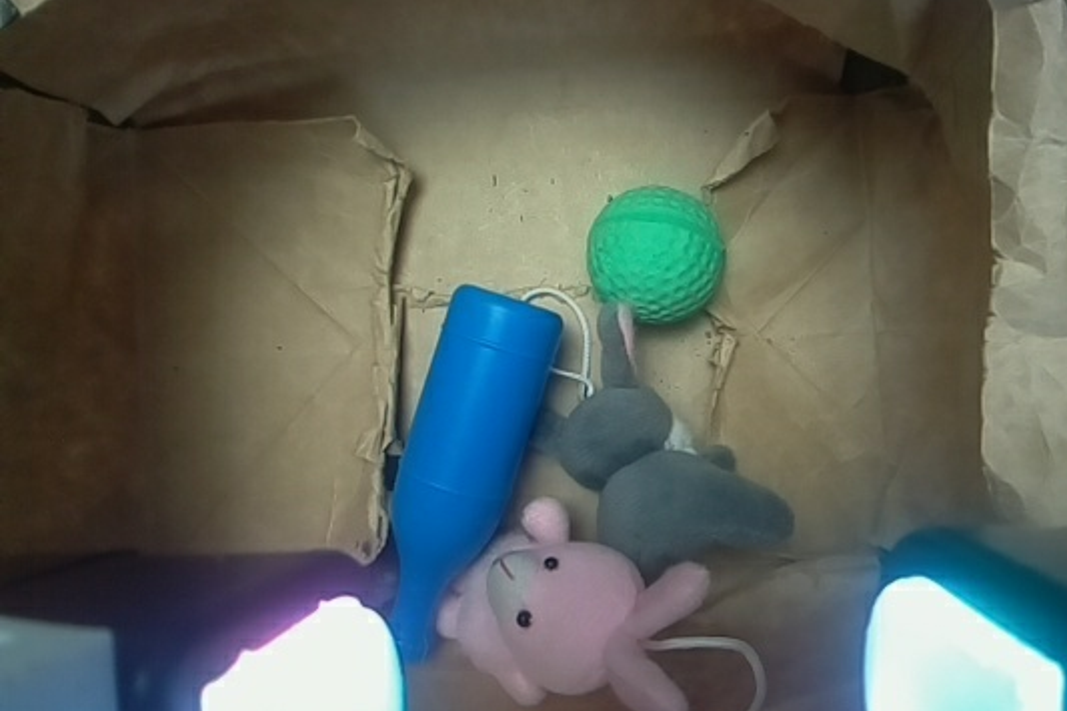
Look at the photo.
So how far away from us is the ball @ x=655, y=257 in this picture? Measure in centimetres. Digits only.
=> 19.0
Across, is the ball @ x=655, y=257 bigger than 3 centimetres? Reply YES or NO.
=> YES.
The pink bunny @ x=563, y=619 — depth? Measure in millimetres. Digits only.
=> 166
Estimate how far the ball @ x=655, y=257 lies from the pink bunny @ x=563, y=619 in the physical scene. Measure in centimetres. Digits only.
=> 10.1
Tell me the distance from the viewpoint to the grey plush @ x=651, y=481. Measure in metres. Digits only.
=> 0.180
